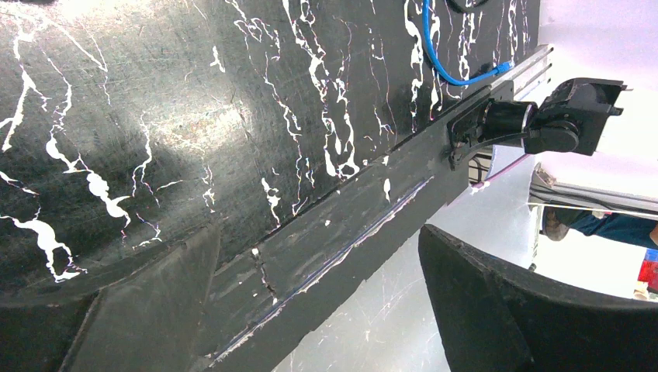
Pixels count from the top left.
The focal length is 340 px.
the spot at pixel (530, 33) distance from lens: 55.7 centimetres
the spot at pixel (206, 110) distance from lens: 21.2 centimetres
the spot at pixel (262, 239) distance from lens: 26.8 centimetres
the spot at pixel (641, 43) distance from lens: 53.9 centimetres
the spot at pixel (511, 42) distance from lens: 51.2 centimetres
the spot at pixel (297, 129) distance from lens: 26.5 centimetres
